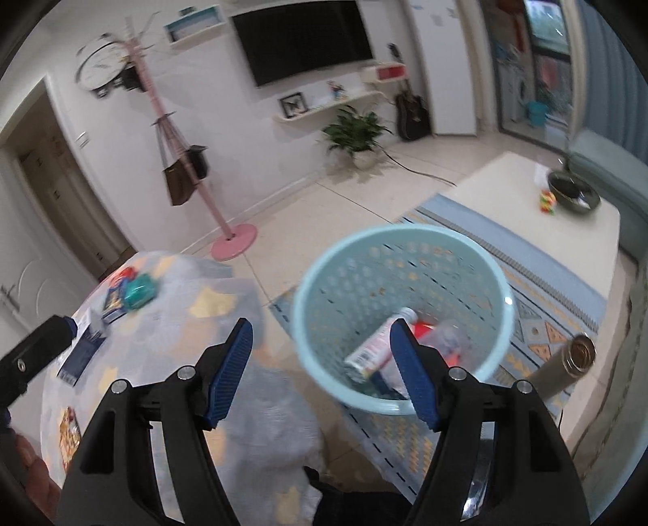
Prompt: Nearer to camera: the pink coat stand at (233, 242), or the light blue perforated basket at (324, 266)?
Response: Pretty sure it's the light blue perforated basket.

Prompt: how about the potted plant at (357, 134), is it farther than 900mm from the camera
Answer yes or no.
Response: Yes

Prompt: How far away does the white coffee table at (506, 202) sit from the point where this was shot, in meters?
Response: It's roughly 0.677m from the lens.

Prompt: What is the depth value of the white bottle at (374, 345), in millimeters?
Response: Around 377mm.

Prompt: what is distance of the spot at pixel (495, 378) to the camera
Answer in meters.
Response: Looks like 0.362m.

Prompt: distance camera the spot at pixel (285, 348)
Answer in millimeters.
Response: That's 957mm.

